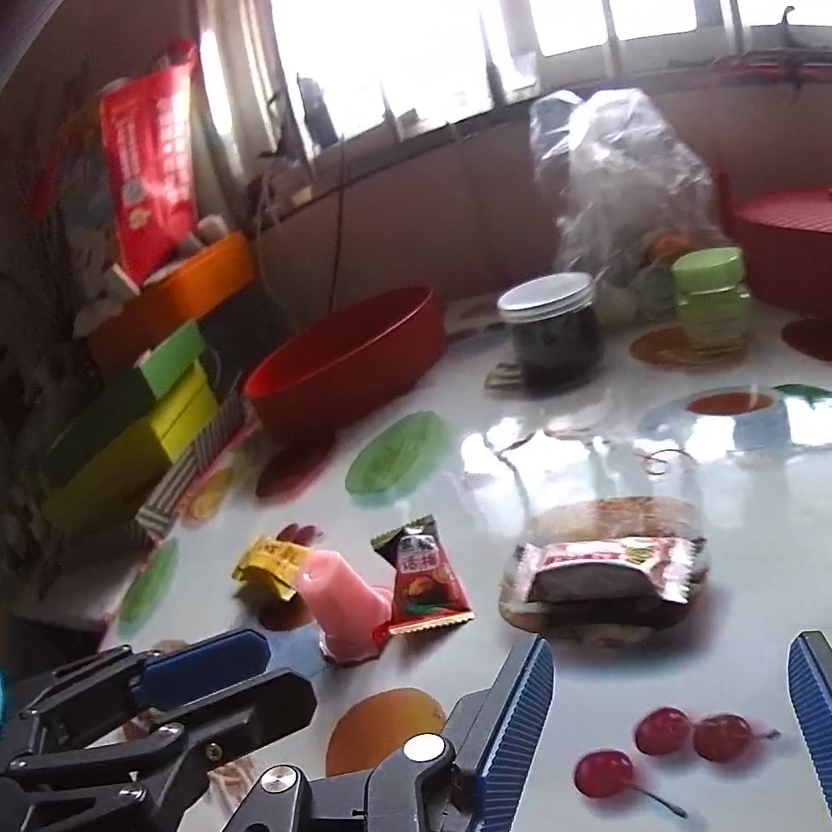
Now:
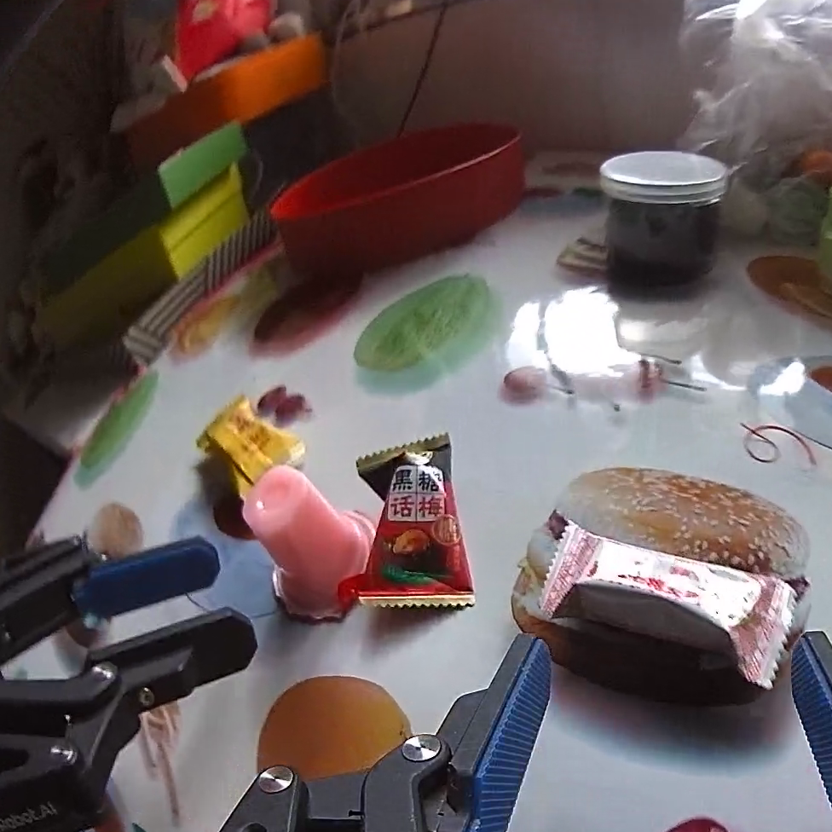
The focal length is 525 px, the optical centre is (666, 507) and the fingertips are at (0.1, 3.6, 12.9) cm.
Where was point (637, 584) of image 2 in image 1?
[575, 561]
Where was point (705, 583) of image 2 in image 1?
[622, 548]
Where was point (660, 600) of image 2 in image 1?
[593, 566]
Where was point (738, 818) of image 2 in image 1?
[690, 702]
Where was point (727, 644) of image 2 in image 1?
[647, 582]
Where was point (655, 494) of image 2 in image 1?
[584, 516]
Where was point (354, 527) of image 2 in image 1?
[376, 594]
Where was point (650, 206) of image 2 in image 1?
[541, 323]
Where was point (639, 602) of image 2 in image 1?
[581, 574]
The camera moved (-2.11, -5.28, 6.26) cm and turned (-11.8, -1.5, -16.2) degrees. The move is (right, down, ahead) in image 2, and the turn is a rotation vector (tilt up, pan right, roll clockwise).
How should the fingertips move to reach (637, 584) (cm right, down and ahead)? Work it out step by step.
In image 1: (575, 561)
Lens distortion: small
Corrected for the turn = (575, 561) rotated by (11.8, 1.5, 16.2) degrees = (592, 428)
Parallax in y = 428 - 584 = -156 px
Pixels from centre = 428 - 507 = -79 px
Depth = (focal length * move down - pixels from centre * move ahead) / parallax = (525 * (-5.28) - (-79) * 6.26) / (-156) = (-2772 - (-494.54)) / (-156) = -2277.46 / (-156) = 14.6 cm
Right of the camera = (x - centre x) * depth / focal length = (637 - 666) * 14.6 / 525 = -0.8 cm
Down from the camera = (y - centre y) * depth / focal length = (584 - 507) * 14.6 / 525 = 2.1 cm
From the fingertips = (right, down, depth) - fingertips = (-0.8, 2.1, 14.6) - (0.1, 3.6, 12.9) = (-0.9, -1.5, 1.7) cm
Between the fingers? no
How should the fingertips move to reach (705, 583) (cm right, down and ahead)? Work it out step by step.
In image 1: (622, 548)
Lens distortion: small
Corrected for the turn = (622, 548) rotated by (11.8, 1.5, 16.2) degrees = (641, 429)
Parallax in y = 429 - 583 = -154 px
Pixels from centre = 429 - 507 = -78 px
Depth = (focal length * move down - pixels from centre * move ahead) / parallax = (525 * (-5.28) - (-78) * 6.26) / (-154) = (-2772 - (-488.28)) / (-154) = -2283.72 / (-154) = 14.8 cm
Right of the camera = (x - centre x) * depth / focal length = (705 - 666) * 14.8 / 525 = 1.1 cm
Down from the camera = (y - centre y) * depth / focal length = (583 - 507) * 14.8 / 525 = 2.1 cm
From the fingertips = (right, down, depth) - fingertips = (1.1, 2.1, 14.8) - (0.1, 3.6, 12.9) = (1.0, -1.5, 1.9) cm
Between the fingers? no
